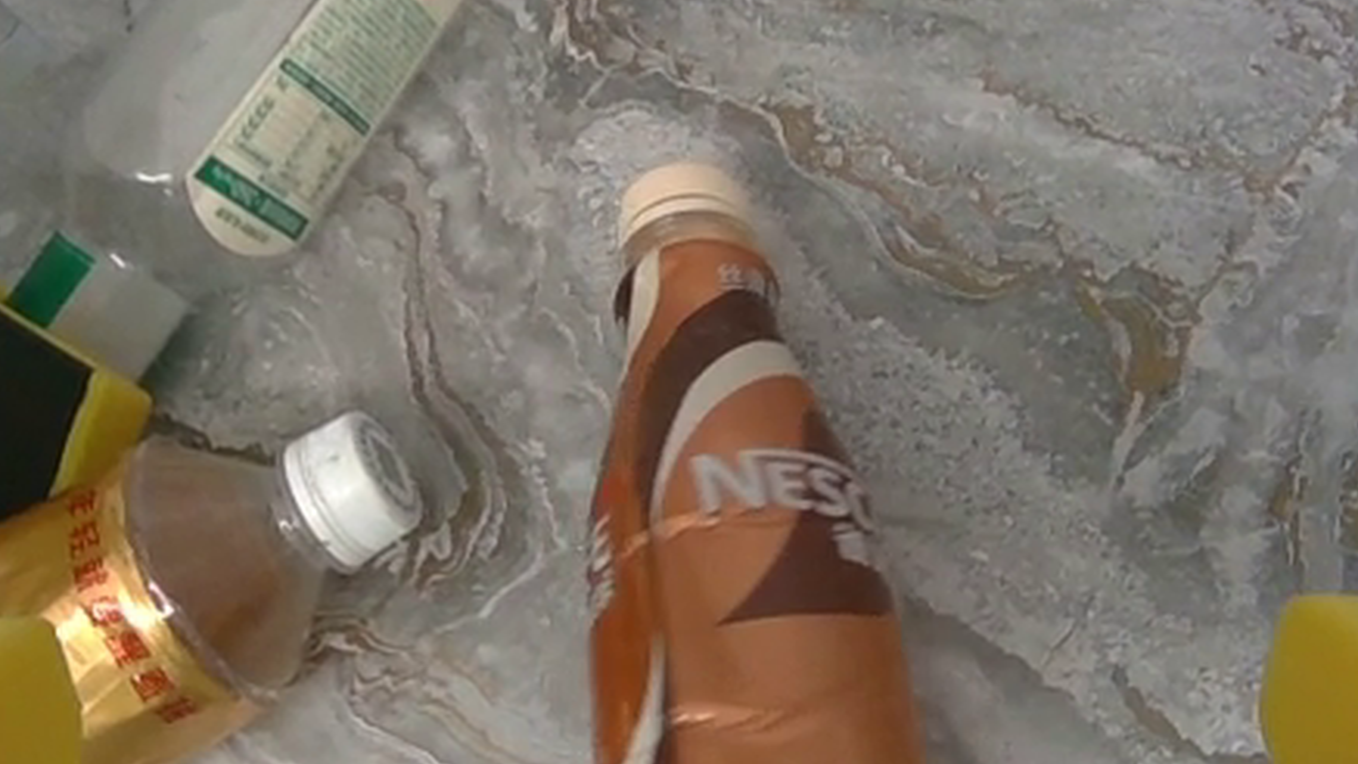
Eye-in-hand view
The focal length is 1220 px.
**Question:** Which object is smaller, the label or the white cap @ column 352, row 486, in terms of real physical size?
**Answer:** white cap

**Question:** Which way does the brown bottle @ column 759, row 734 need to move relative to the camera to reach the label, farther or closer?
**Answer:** farther

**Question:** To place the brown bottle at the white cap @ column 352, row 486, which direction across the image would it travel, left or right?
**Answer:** left

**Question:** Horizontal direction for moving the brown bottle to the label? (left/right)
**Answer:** left

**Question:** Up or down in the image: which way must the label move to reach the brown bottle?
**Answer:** down

